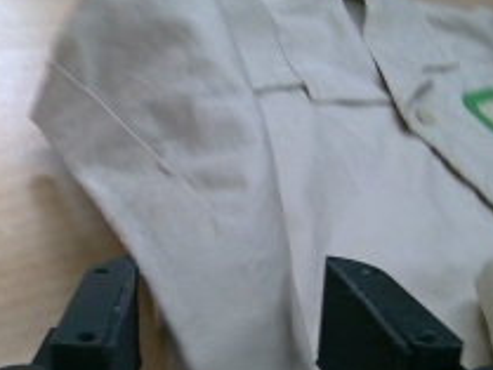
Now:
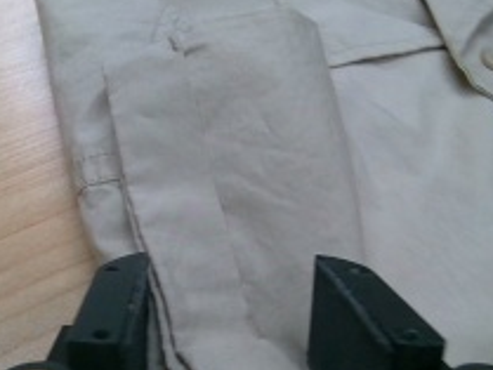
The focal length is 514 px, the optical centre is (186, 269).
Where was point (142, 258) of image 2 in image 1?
on the gripper
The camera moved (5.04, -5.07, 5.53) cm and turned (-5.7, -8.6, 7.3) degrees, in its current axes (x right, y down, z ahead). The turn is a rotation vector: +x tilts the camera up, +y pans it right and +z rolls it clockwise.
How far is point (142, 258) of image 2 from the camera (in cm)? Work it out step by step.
Same point in image 1: it moves with the camera, so can't triangulate
Depth ~ 9.9 cm
